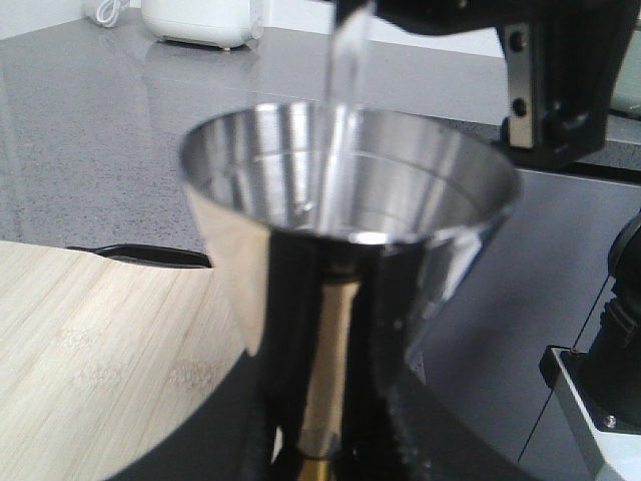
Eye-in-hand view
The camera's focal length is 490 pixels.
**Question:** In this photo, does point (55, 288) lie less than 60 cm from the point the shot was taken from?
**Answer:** Yes.

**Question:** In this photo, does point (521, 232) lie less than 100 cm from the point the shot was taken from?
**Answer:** Yes.

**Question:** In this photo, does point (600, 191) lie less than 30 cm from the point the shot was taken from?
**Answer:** No.

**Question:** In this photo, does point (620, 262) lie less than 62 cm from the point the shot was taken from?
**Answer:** Yes.

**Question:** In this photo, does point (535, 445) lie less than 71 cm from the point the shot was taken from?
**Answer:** No.

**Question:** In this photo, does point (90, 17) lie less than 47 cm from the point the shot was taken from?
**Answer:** No.

